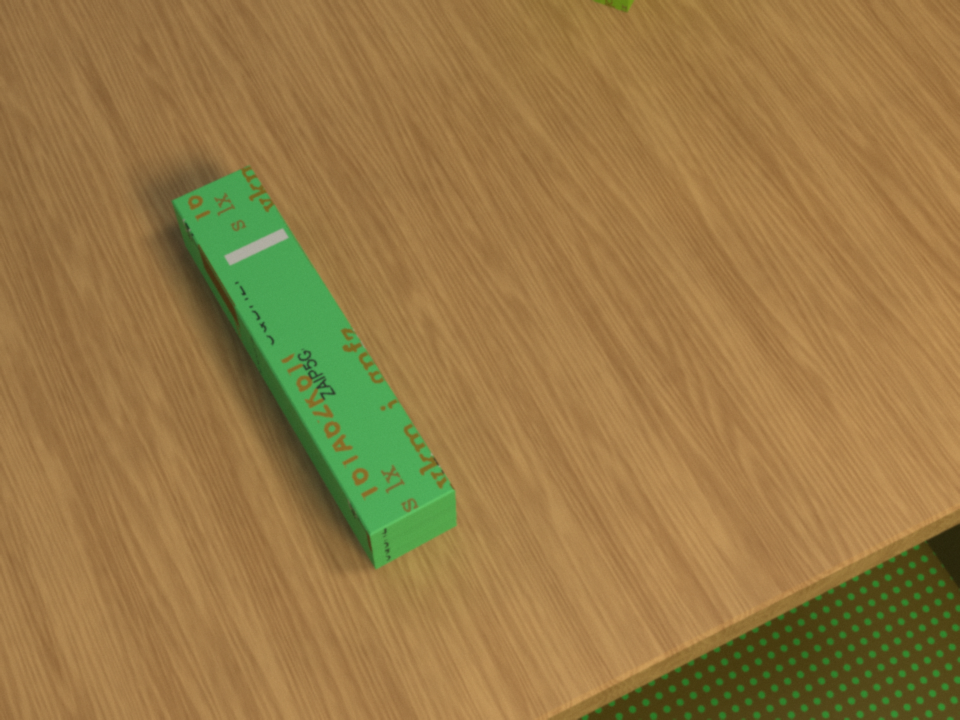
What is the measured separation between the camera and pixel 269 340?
66.5cm

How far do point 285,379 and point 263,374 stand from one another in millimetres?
40

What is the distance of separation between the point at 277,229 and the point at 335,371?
81 mm

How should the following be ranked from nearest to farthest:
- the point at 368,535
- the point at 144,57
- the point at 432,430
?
the point at 368,535
the point at 432,430
the point at 144,57

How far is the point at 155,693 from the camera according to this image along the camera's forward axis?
628 millimetres

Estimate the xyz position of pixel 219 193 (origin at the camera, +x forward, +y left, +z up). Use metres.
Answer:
(0.704, 0.123, 0.078)

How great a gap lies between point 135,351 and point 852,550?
0.342 meters

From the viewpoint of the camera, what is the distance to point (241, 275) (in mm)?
682

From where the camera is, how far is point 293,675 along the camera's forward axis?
0.631m

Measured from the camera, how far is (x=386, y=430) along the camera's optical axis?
0.643 m

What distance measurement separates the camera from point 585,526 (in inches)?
26.14

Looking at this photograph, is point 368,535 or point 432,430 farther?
point 432,430

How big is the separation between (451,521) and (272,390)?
106 mm

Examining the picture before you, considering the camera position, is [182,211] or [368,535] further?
[182,211]

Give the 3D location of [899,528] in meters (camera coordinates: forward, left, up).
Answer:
(0.663, -0.186, -0.075)

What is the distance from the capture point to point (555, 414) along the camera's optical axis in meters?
0.691

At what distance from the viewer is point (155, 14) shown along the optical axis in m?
0.810

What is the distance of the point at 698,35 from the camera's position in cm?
80.2

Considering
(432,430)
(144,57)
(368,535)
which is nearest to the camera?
(368,535)

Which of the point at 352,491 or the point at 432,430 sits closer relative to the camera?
the point at 352,491

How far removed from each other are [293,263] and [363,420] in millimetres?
88

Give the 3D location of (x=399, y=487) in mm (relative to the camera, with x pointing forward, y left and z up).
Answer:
(630, 34, -54)

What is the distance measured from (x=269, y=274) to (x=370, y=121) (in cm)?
13.1
